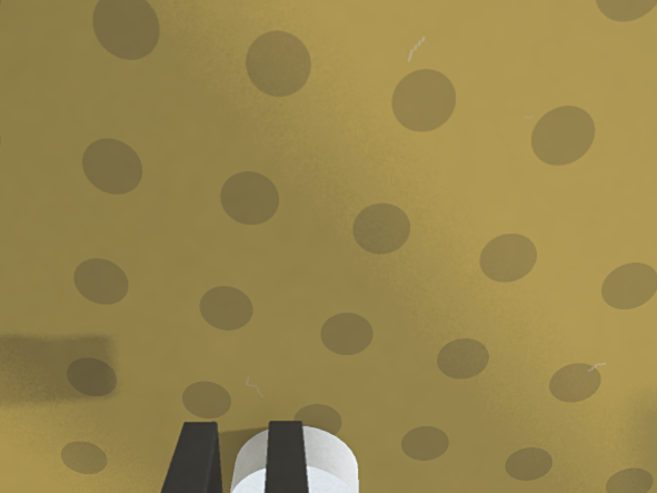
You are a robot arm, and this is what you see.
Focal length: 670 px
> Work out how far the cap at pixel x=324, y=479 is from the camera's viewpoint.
14 cm
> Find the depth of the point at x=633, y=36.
11 cm
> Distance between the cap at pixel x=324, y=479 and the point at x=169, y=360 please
4 cm
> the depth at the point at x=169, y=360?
14 cm
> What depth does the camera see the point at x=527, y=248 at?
13 cm
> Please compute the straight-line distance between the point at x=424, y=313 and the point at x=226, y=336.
4 cm
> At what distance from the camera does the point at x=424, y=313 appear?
13 cm
